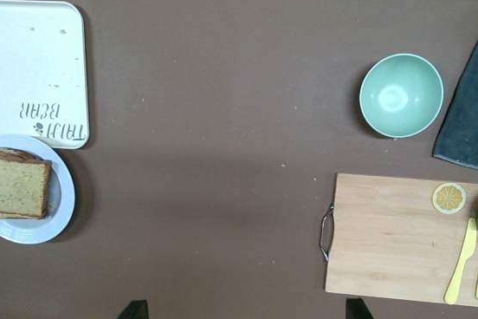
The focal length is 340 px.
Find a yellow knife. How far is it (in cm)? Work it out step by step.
Position in the image: (469, 244)
Endpoints: (450, 304), (475, 222)
Apparent size = √((475 - 450)² + (304 - 222)²) = 86 px
Actual size ≈ 16.5 cm
Depth = focal length · actual size / apparent size = 340 · 16.5 / 86 = 65.2 cm
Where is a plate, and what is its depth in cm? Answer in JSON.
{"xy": [29, 232], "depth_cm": 67.2}
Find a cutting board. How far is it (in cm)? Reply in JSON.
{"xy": [394, 248], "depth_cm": 62.6}
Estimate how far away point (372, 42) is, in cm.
57.6
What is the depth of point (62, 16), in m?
0.608
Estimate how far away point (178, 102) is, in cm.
62.3
